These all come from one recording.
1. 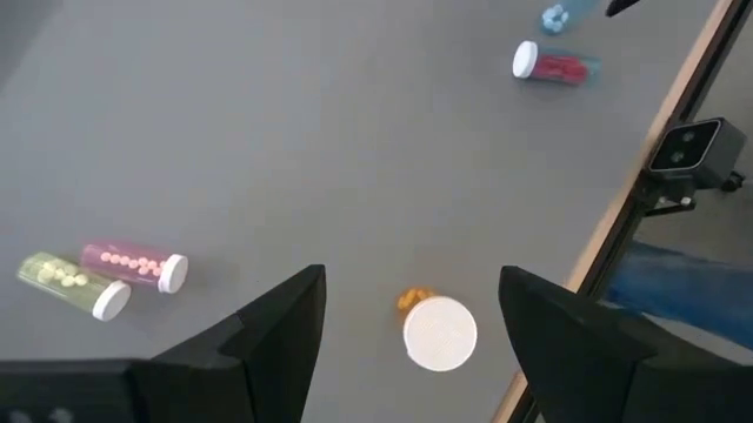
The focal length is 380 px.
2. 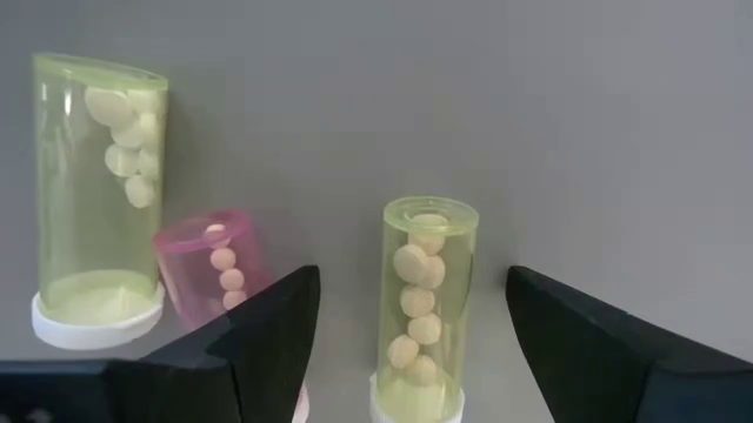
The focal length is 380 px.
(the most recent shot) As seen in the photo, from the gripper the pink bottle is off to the left.
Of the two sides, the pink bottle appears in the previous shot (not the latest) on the left.
